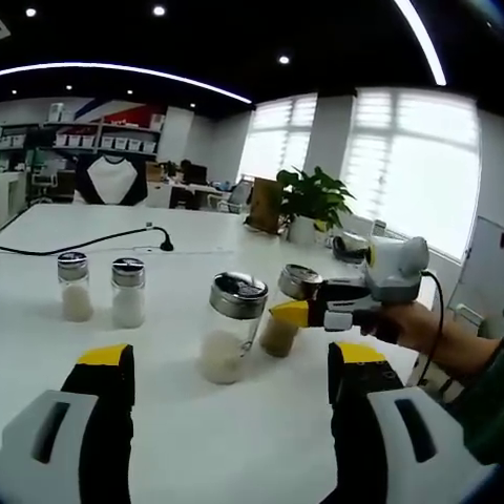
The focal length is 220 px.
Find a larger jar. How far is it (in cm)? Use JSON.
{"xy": [238, 296], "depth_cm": 18.3}
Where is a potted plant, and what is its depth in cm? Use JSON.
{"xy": [313, 198], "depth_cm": 89.1}
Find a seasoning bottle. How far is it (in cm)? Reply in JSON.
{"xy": [72, 263], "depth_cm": 22.0}
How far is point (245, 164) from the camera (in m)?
4.068
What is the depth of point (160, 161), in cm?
450.4
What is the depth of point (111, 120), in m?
3.780
